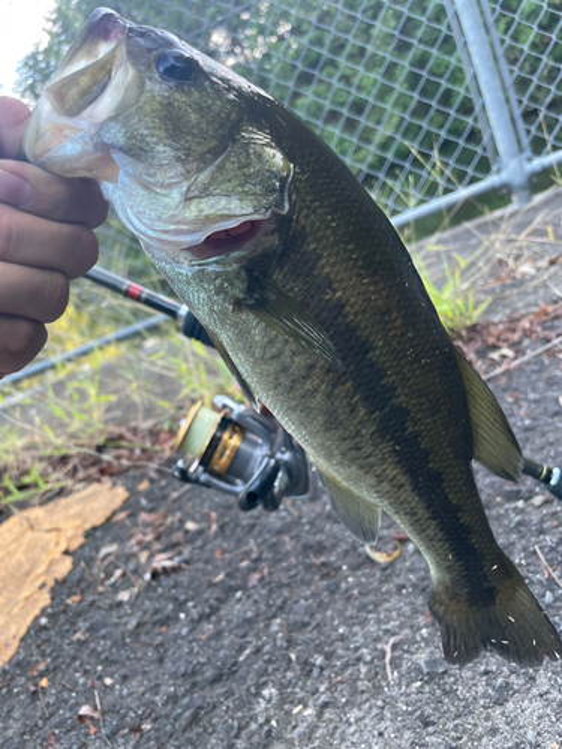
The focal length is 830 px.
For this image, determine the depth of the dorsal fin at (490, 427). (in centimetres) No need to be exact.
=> 31 cm, roughly.
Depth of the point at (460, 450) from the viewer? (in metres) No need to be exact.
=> 0.31 m.
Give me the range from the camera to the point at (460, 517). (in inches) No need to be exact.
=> It's roughly 13 in from the lens.
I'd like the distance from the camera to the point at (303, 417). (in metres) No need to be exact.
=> I'd say 0.30 m.
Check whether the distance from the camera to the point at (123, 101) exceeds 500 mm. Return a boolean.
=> false
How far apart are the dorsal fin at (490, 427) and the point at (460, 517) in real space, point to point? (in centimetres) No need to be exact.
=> Estimated: 4 cm.
